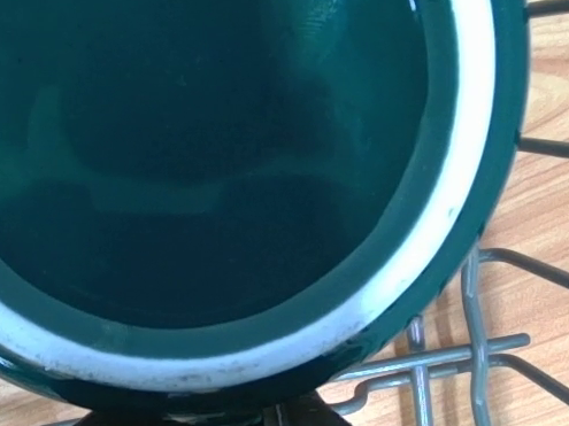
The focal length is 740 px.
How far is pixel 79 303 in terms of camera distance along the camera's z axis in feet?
0.323

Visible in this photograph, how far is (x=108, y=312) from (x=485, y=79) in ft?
0.188

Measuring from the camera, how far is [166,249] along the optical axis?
3.91 inches

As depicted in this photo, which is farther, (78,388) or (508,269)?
(508,269)

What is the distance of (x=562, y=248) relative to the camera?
0.676 feet

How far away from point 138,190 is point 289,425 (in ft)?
0.122

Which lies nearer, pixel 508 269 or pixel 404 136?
pixel 404 136

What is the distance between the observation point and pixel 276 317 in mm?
100

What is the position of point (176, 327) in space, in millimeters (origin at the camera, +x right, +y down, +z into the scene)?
(-15, 16, 100)

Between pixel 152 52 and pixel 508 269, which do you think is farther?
pixel 508 269

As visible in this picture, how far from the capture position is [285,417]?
10.0cm

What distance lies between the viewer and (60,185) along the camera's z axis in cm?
9.7

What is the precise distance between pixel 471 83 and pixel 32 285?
0.206 ft

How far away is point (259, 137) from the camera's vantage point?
99mm

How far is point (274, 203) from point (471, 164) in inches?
1.01

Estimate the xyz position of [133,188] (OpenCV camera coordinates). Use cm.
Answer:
(-2.0, -0.3, 9.8)

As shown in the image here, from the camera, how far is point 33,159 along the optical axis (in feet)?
0.317

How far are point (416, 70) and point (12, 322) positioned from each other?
6.2 centimetres

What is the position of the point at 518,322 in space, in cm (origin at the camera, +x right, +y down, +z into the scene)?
(6.3, 3.0, 20.7)

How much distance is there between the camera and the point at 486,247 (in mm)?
201
